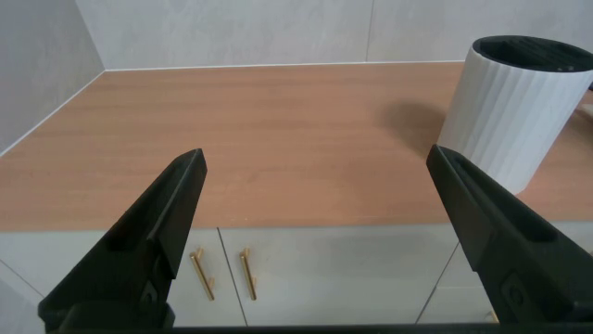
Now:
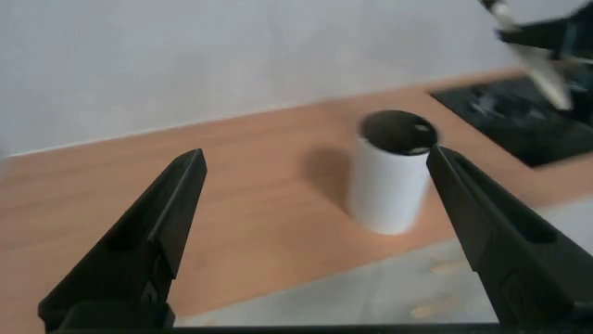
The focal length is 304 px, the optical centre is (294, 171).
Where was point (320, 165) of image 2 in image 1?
[404, 117]
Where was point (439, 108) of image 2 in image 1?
hidden
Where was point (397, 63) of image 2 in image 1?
hidden
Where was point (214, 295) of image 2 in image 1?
[261, 211]
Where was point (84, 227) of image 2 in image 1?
[148, 132]
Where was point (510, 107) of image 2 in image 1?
out of view
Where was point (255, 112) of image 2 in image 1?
[337, 67]
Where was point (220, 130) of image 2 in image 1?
[298, 75]
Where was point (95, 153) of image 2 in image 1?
[174, 79]
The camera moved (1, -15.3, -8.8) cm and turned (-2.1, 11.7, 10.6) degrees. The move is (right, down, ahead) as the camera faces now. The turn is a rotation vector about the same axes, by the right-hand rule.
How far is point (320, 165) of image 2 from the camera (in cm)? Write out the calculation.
In image 1: (404, 117)
Lens distortion: small
Without the rotation = (404, 117) rotated by (2.1, -11.7, -10.6) degrees = (327, 95)
Shift in y = 95 − 165 = -70 px
Pixels from centre = 95 − 171 = -76 px
Depth = (focal length × move down − pixels from centre × move ahead) ÷ shift = (304 × (-15.3) − (-76) × (-8.8)) ÷ (-70) = (-4651.2 − 668.8) ÷ (-70) = -5320 ÷ (-70) = 76.0 cm
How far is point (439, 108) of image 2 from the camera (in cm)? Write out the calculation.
In image 1: hidden, so can't triangulate
Depth by eye ≈ 95.3 cm
